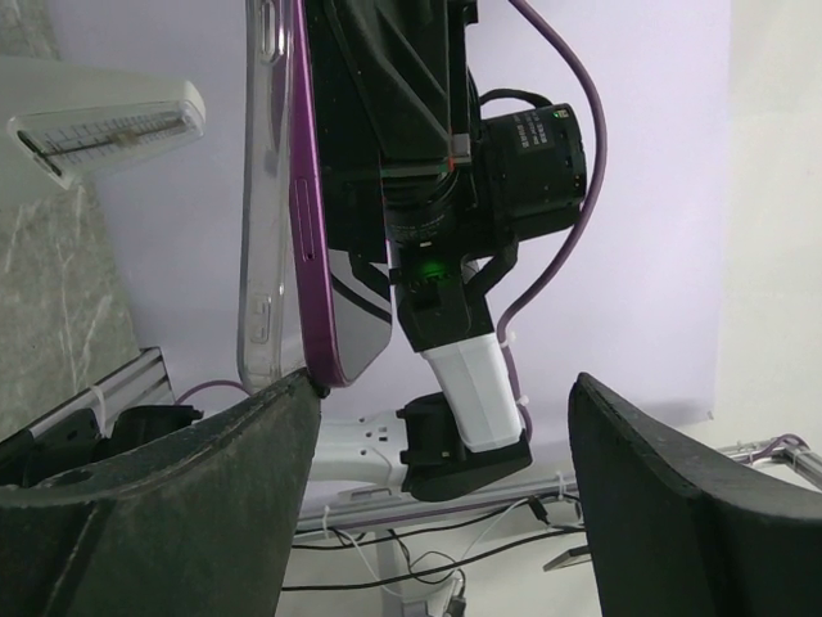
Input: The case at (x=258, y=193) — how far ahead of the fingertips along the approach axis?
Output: 1.8 cm
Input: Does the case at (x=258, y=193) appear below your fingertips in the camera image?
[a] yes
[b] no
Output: [b]
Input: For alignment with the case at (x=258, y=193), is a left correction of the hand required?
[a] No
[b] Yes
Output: [b]
